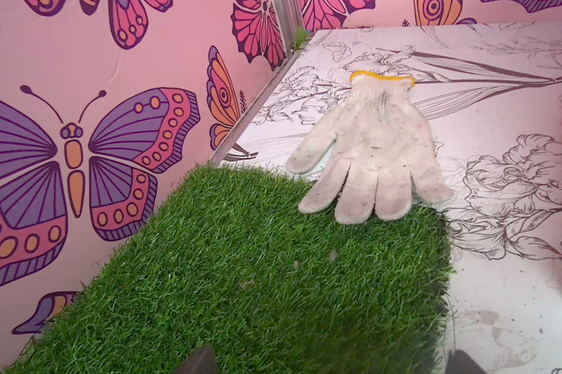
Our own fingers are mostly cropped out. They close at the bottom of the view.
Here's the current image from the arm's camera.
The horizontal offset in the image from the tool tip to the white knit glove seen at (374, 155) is five centimetres right.
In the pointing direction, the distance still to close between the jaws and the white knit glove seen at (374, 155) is twenty-two centimetres.
